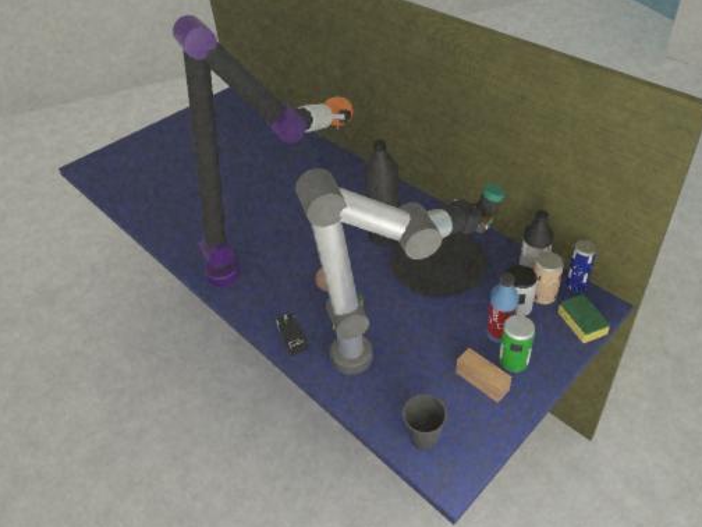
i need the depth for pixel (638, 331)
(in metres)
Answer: 2.21 m
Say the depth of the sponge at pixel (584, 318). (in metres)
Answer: 1.44 m
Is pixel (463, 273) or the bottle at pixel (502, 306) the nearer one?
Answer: The bottle at pixel (502, 306)
